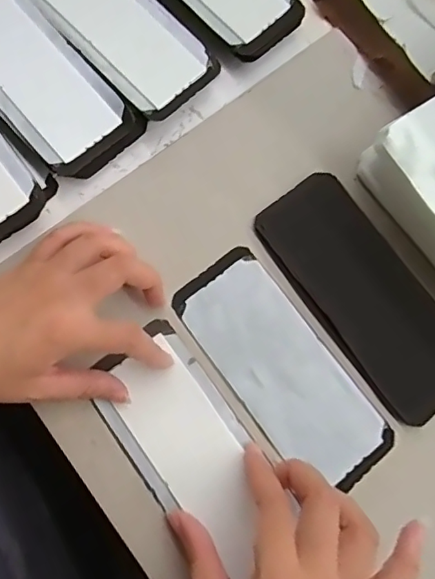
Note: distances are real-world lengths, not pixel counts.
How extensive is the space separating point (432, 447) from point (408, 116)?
0.222 m

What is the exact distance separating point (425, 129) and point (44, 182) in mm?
268

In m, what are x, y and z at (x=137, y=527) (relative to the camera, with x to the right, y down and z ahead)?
(-0.051, 0.141, 0.338)

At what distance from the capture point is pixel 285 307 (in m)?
0.372

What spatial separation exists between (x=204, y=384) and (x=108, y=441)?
0.071 m

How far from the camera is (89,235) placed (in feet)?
1.060

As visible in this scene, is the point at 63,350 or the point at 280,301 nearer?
the point at 63,350

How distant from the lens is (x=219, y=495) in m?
0.346

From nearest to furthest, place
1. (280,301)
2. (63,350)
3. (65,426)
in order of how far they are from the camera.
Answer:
(63,350)
(65,426)
(280,301)

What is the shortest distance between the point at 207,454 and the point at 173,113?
23.8 cm

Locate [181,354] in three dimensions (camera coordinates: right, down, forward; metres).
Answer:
(-0.027, 0.041, 0.359)

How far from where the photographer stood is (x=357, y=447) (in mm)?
373

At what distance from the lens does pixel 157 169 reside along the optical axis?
374mm

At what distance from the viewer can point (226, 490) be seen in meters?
0.348

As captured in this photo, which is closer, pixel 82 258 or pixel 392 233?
pixel 82 258

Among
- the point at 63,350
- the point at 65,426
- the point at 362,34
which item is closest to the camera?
the point at 63,350

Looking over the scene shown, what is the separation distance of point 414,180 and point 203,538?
0.851ft

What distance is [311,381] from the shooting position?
36.8 centimetres

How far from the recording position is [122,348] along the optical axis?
1.020 feet

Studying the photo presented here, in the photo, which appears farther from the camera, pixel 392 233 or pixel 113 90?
pixel 392 233

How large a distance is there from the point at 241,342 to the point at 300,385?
0.153 feet

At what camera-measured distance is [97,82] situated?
0.351 metres

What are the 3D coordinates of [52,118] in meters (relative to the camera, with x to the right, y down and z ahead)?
(-0.118, -0.122, 0.341)
